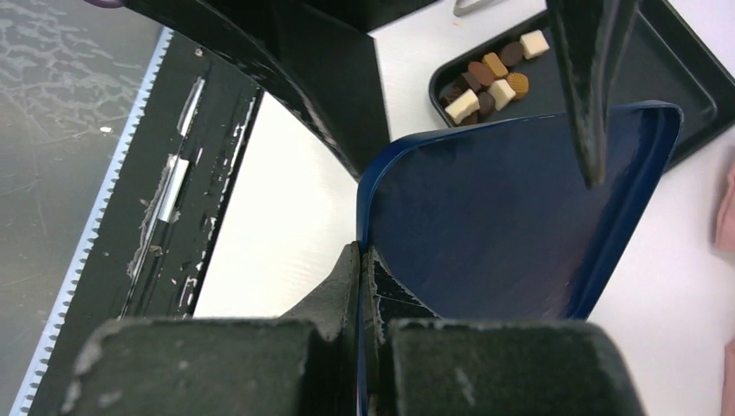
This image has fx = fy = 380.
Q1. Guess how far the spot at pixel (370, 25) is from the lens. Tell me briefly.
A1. The spot at pixel (370, 25) sits about 16.1 centimeters away.

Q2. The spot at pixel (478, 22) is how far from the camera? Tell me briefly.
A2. Close to 47.2 centimeters.

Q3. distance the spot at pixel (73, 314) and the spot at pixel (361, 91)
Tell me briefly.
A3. Approximately 38.6 centimeters.

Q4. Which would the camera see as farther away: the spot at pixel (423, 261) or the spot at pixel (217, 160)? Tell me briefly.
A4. The spot at pixel (217, 160) lies farther out.

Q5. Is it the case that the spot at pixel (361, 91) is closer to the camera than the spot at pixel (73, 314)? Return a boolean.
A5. true

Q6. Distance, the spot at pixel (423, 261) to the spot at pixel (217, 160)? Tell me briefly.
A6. Somewhere around 31.6 centimeters.

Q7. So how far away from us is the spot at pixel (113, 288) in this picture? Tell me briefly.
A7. I'd estimate 37.4 centimeters.

